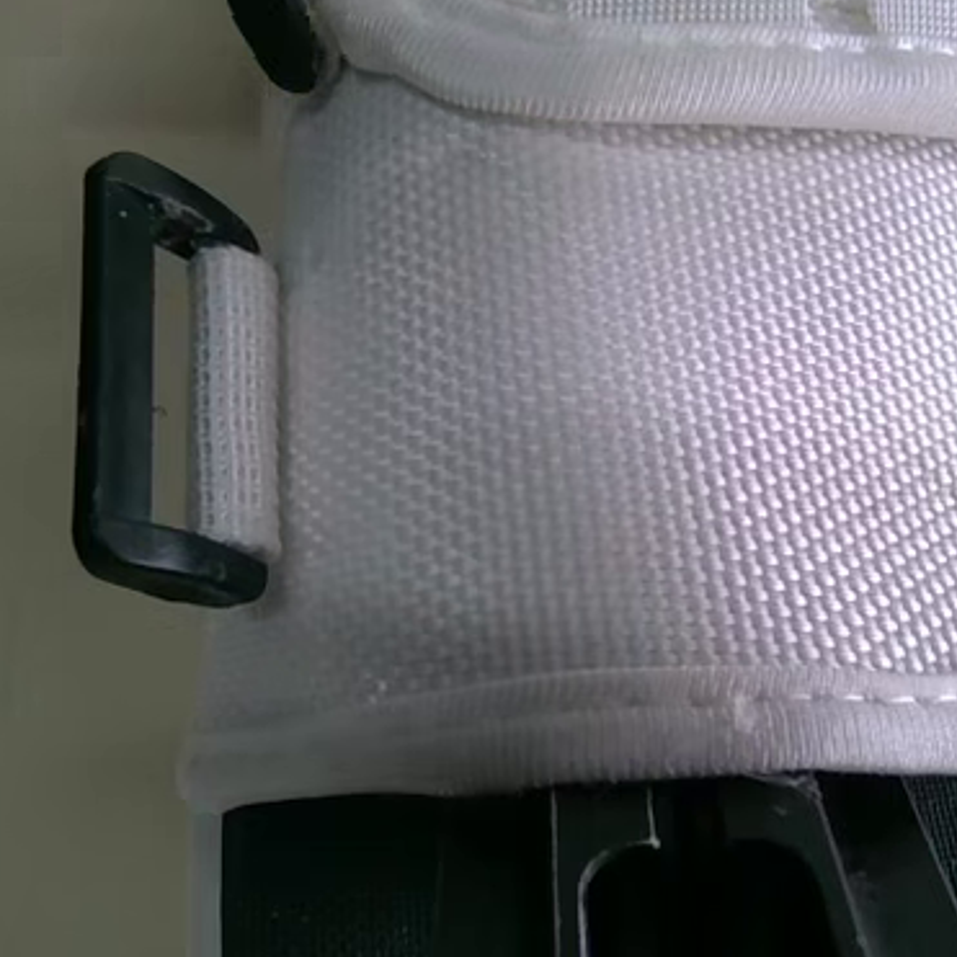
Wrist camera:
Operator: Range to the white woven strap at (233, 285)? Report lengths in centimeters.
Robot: Maybe 7.7 centimeters.
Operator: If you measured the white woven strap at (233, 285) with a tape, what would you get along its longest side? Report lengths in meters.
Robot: Maybe 0.023 meters.
